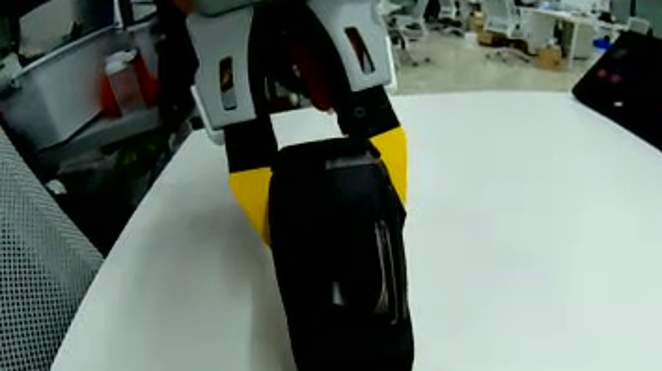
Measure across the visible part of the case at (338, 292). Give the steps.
Actual size ≈ 4.5 cm
Opposite edges: (281, 297), (408, 288)
Apparent size = √((408 - 281)² + (297 - 288)²) = 127 px
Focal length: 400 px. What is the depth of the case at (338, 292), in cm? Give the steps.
Distance from the camera = focal length · actual size / apparent size = 400 · 4.5 / 127 = 14.2 cm
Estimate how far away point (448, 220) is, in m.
0.261
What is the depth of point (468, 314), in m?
0.189
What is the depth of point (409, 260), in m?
0.232
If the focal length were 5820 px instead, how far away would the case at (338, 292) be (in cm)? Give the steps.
Distance from the camera = focal length · actual size / apparent size = 5820 · 4.5 / 127 = 206.2 cm
